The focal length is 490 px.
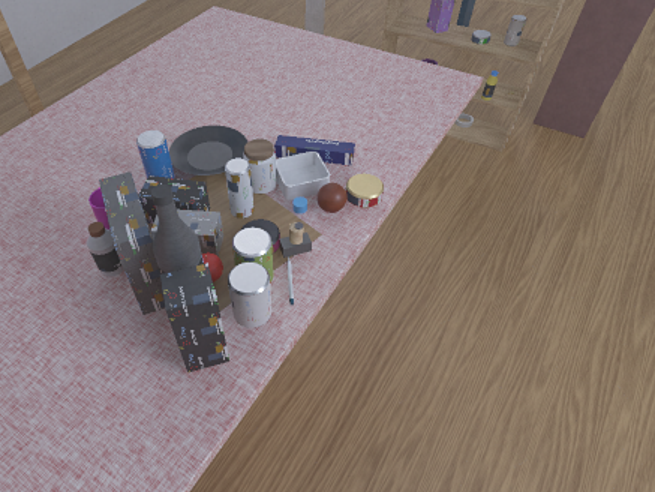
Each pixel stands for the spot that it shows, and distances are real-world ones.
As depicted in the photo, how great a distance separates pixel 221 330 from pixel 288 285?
0.221m

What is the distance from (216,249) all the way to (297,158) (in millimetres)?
333

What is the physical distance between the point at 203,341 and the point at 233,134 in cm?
65.9

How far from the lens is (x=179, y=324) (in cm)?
72.0

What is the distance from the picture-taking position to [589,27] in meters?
2.447

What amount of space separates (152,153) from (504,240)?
1.695m

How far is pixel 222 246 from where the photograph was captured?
1025 mm

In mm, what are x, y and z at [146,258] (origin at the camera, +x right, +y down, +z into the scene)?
(-308, 22, 799)

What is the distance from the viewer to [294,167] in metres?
1.196

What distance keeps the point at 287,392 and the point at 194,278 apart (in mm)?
1113

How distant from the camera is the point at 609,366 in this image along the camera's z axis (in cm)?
188.9

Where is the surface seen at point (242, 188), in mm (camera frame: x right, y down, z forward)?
(-180, -121, 1012)

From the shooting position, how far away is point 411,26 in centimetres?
255.1

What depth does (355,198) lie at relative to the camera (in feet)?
3.631

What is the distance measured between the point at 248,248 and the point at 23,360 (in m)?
0.455

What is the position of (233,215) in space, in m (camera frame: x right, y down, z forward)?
(-0.212, -0.069, 1.080)

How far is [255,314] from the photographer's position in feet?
2.833

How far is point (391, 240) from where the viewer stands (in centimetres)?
224.1
